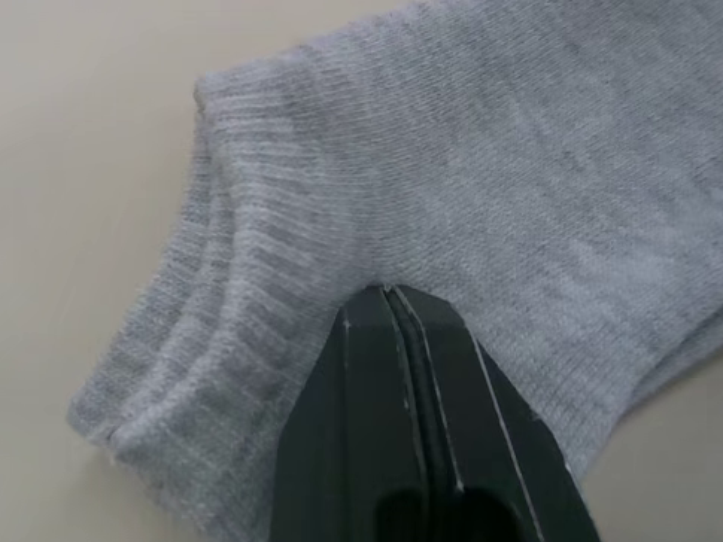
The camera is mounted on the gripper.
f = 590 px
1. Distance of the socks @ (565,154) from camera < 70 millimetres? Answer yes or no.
no
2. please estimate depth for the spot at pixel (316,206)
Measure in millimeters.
89 millimetres
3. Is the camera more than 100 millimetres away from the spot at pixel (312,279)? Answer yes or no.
no
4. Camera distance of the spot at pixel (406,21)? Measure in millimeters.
98 millimetres
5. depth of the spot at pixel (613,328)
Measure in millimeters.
96 millimetres
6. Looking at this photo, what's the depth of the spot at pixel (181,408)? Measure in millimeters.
75 millimetres
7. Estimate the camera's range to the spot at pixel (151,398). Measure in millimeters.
78 millimetres
